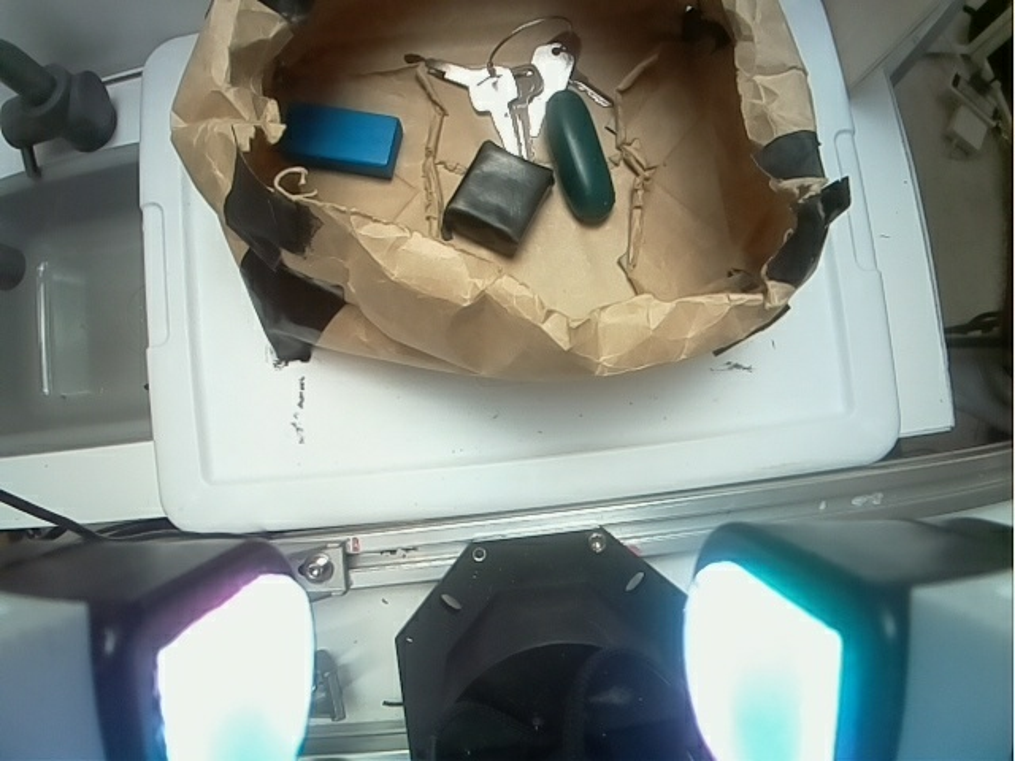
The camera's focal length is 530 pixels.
Q: Width across the black square pouch at (500, 194), please. Measure in mm.
A: 41 millimetres
Q: Work out how long the plastic pickle at (579, 154) is. Measure in mm.
A: 74 millimetres
Q: Test: the plastic pickle at (579, 154) width greater than 14 millimetres?
A: Yep
Q: What depth would a depth sensor at the camera report for the plastic pickle at (579, 154) (mm)?
A: 271 millimetres
